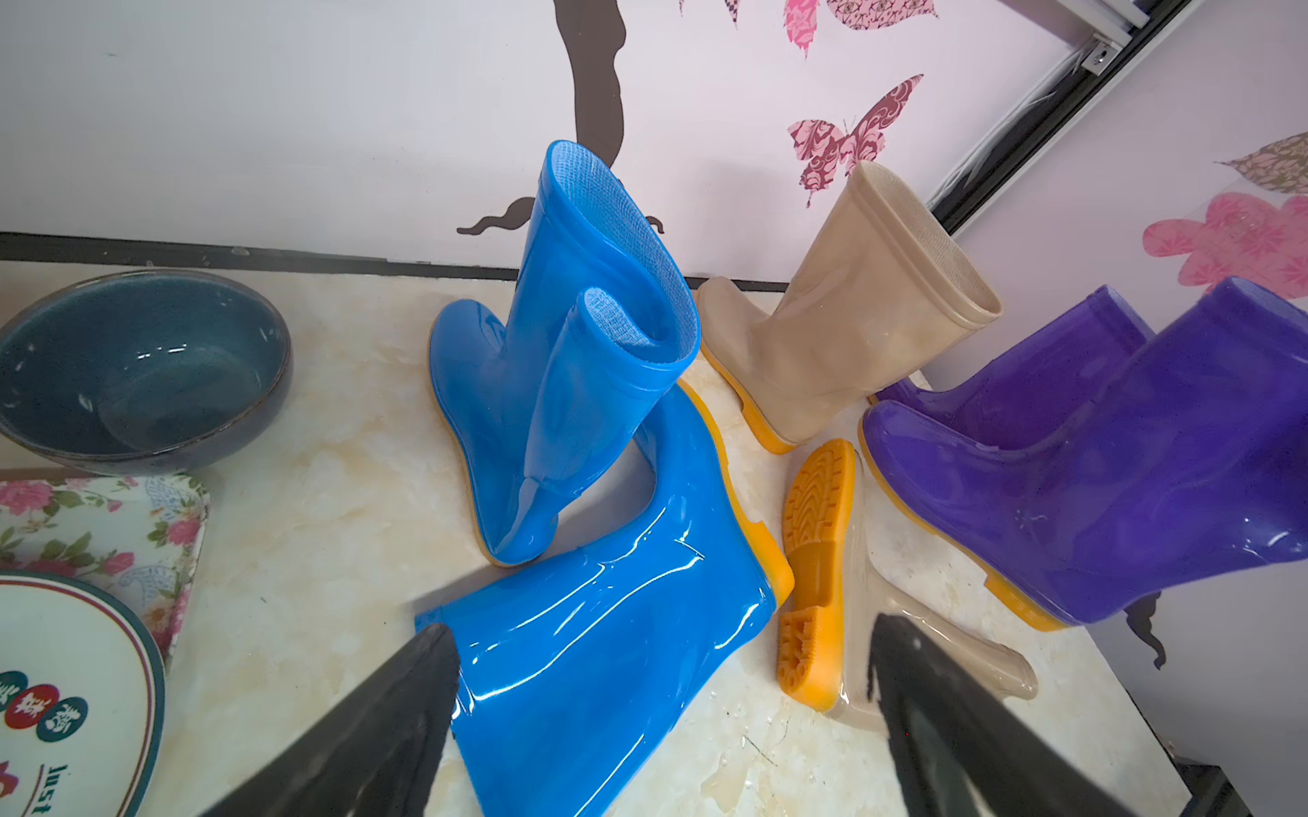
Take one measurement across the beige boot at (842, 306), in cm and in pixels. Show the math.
True span ≈ 25.2 cm
Edge pixels: (734, 389), (943, 229)
Span in the image = √((943 - 734)² + (389 - 229)²) = 263 px
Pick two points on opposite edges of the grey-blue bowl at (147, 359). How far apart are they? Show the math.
True span ≈ 13.8 cm
Edge pixels: (146, 269), (146, 474)
Span in the image = 474 - 269 = 205 px
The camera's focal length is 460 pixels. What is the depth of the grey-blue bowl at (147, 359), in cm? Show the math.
Depth = focal length · true span / span in the image = 460 · 13.8 / 205 = 31.0 cm
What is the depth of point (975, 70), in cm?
58.5
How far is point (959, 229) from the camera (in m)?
0.760
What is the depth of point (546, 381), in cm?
22.0
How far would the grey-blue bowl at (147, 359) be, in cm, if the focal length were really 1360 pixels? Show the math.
Depth = focal length · true span / span in the image = 1360 · 13.8 / 205 = 91.6 cm
